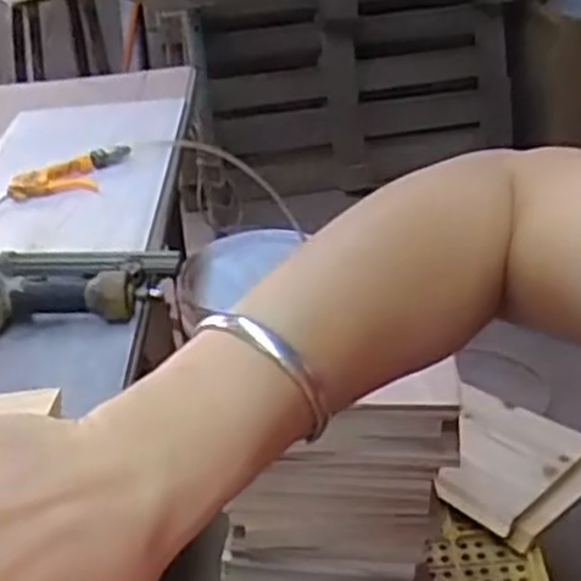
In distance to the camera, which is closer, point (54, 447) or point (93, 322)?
point (54, 447)

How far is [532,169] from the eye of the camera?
37.5 centimetres

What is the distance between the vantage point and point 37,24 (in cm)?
264.4

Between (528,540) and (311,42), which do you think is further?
(311,42)

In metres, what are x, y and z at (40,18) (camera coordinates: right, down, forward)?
(-0.737, -0.801, 2.621)

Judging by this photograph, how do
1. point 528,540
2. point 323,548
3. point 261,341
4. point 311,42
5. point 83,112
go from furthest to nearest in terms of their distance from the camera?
point 311,42 → point 83,112 → point 528,540 → point 323,548 → point 261,341

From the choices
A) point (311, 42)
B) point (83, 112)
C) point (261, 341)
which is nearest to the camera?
point (261, 341)

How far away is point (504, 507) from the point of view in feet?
3.75

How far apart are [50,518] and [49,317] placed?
68.2cm

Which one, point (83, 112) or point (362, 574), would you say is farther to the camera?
point (83, 112)

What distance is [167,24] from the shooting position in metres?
2.33

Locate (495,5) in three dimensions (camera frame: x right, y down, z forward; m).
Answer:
(0.605, -0.842, 2.622)

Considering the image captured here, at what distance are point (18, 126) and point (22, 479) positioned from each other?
1.26 m

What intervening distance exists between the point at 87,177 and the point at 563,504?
78.8cm

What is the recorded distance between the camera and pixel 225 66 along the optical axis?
2.60 metres

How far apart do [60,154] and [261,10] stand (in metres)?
1.21

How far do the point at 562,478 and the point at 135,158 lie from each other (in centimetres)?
74.5

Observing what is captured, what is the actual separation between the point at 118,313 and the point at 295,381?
608 millimetres

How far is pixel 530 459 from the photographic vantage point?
3.900ft

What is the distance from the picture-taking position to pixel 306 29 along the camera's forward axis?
8.370ft

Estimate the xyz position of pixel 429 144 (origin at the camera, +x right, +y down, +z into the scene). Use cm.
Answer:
(44.1, -46.3, 280.0)

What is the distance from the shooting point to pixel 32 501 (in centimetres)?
27.8

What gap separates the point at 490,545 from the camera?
3.667 ft
